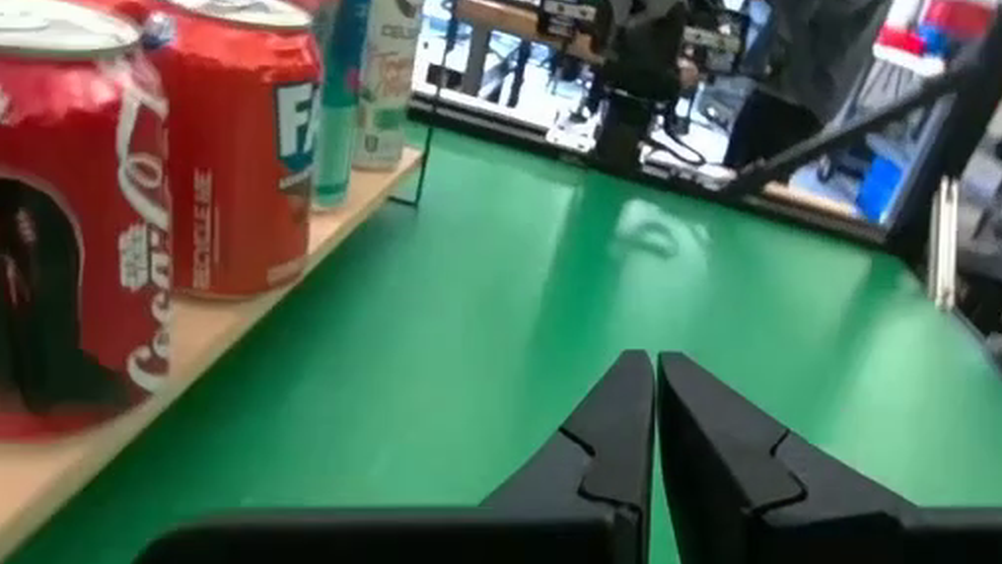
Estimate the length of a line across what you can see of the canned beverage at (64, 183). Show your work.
Physical span ~ 12.2 cm
Endpoints: (64, 2), (64, 430)
Apparent span = 430 - 2 = 428 px
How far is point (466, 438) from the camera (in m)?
0.311
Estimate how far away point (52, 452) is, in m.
0.188
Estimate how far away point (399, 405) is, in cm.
31.9
